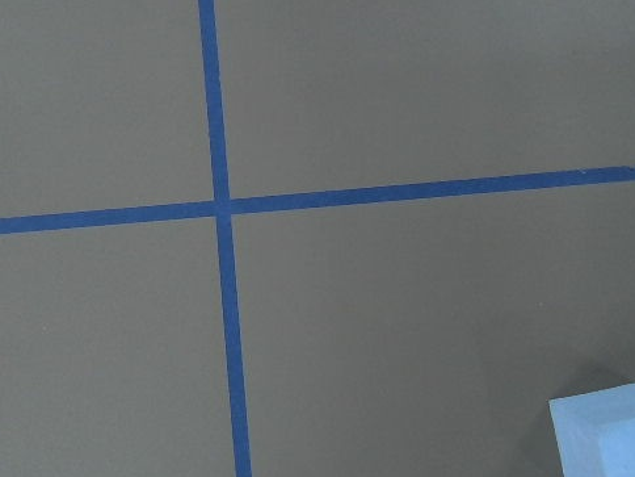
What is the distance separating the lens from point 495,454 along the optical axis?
0.390 m

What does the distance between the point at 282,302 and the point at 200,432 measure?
0.314 feet

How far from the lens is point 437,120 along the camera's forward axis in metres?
0.392

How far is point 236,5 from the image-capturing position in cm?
38.5

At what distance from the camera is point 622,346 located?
1.301 feet

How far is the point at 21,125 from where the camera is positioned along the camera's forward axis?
1.232 feet

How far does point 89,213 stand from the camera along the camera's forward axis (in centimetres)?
37.7

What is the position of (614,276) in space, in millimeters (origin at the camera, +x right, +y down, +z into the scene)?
(190, 24, 397)

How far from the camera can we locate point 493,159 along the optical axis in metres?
0.394

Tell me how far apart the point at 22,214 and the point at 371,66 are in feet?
0.786

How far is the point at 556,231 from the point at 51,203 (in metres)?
0.321

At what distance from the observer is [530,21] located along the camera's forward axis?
1.303ft

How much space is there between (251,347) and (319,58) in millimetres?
188

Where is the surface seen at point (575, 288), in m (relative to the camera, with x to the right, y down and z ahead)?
(0.164, 0.032, 0.396)

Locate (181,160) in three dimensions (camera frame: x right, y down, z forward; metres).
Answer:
(-0.086, -0.049, 0.382)

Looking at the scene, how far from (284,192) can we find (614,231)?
0.700 feet

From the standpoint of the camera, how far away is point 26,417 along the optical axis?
14.69 inches

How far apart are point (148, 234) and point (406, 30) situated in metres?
0.209
